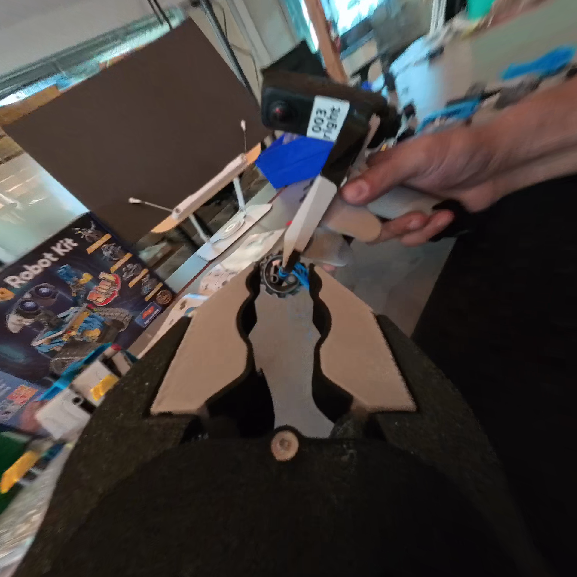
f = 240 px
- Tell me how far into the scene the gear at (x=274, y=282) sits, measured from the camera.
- Approximately 19.1 cm.
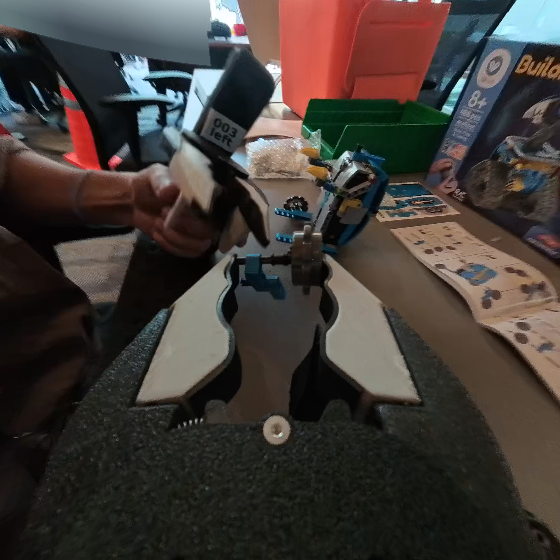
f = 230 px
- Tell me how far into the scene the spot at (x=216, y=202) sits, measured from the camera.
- Approximately 23.3 cm.
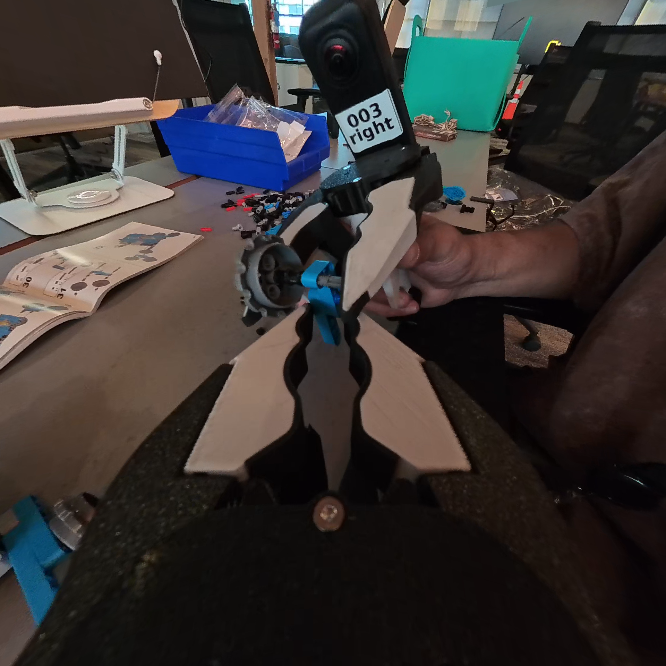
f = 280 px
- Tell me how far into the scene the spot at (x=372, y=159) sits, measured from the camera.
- Approximately 19.9 cm.
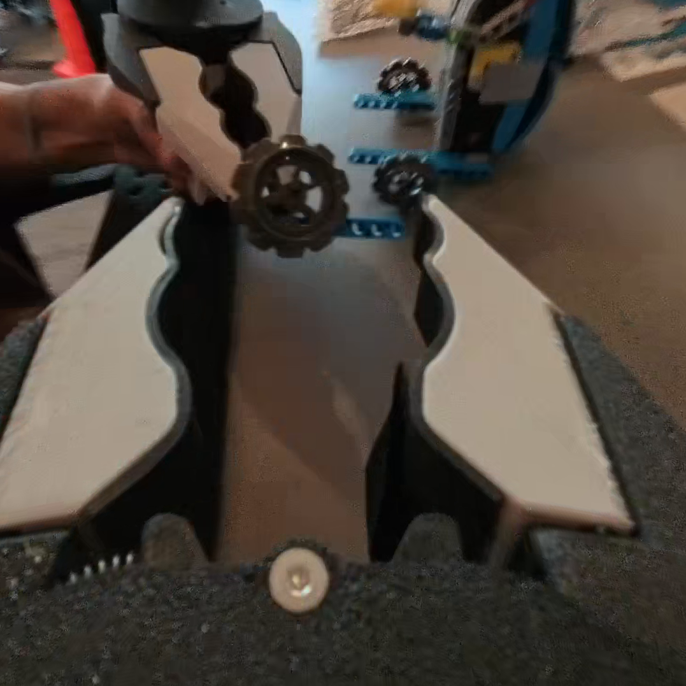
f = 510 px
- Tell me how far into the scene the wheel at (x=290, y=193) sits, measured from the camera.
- Approximately 16.2 cm.
